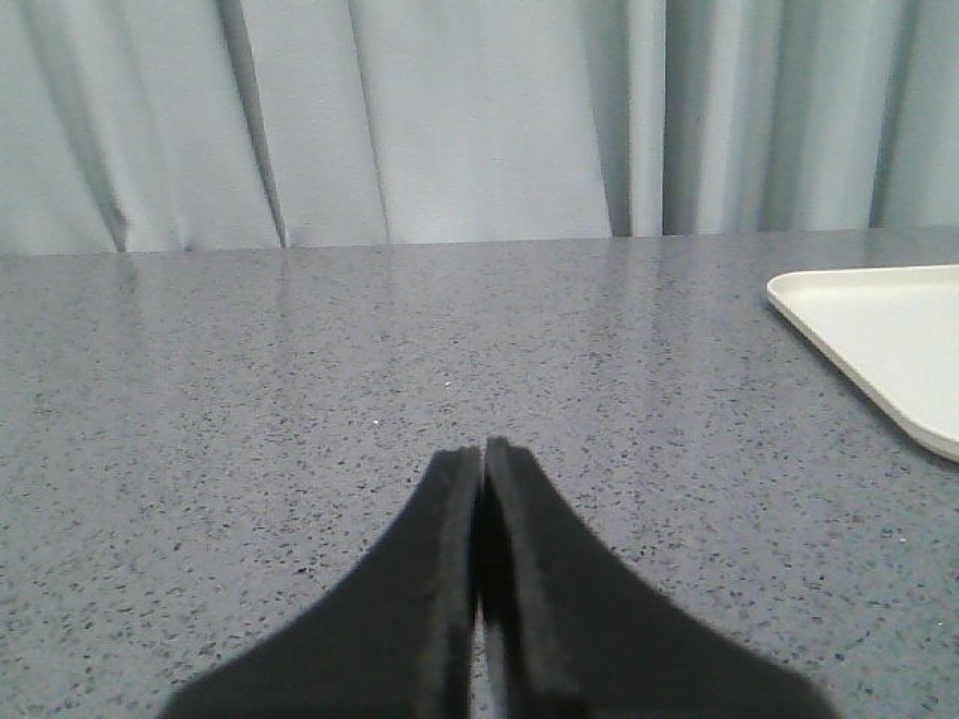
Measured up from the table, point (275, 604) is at 0 centimetres.
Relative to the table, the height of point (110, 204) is 4 centimetres.
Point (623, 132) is 8 centimetres above the table.
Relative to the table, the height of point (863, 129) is 8 centimetres.
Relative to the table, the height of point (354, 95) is 12 centimetres.
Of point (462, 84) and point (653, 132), point (653, 132) is lower.
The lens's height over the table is 16 centimetres.
